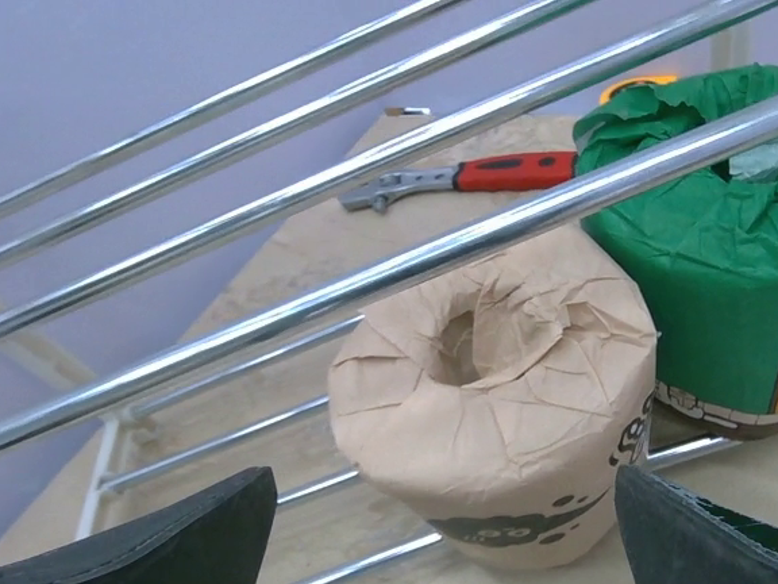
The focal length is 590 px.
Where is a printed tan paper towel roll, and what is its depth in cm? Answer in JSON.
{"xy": [492, 372], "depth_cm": 19.5}
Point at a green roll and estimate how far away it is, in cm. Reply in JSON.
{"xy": [755, 244], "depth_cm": 17.6}
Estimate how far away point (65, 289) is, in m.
0.202
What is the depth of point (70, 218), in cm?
24.4
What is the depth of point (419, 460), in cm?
18.0
